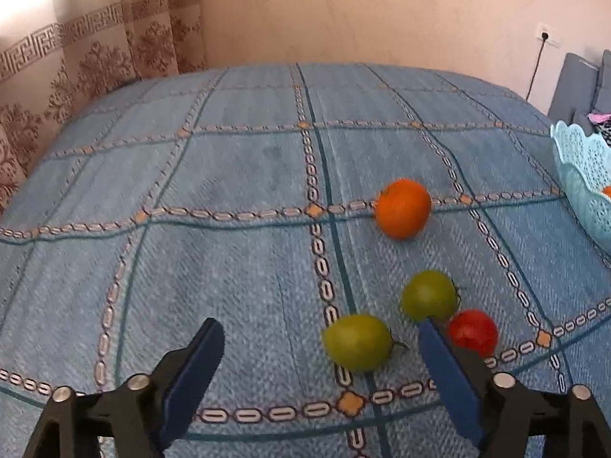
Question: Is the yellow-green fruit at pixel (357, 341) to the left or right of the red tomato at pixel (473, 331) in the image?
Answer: Left.

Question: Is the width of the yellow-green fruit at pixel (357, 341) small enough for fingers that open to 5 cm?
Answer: Yep.

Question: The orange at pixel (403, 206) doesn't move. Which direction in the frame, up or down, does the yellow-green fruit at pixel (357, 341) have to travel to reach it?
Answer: Up.

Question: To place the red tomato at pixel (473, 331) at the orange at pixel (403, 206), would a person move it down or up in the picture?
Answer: Up.

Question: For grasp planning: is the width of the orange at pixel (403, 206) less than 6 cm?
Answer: Yep.

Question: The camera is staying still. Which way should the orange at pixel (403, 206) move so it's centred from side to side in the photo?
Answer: Left.

